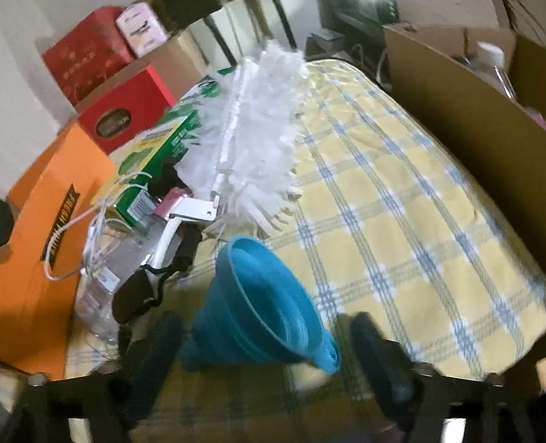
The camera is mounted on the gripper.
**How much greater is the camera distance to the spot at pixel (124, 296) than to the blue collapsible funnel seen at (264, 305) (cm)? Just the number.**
2.8

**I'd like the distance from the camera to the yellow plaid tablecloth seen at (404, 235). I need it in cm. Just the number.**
15.2

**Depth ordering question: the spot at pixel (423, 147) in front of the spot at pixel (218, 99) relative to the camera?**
yes

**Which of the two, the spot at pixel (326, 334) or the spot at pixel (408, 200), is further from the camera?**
spot at pixel (408, 200)

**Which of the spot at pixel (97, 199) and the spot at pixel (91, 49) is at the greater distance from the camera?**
spot at pixel (91, 49)

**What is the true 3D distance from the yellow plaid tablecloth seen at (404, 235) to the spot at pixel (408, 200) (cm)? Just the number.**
2.9

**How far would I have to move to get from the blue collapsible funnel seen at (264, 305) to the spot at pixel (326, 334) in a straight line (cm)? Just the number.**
3.5

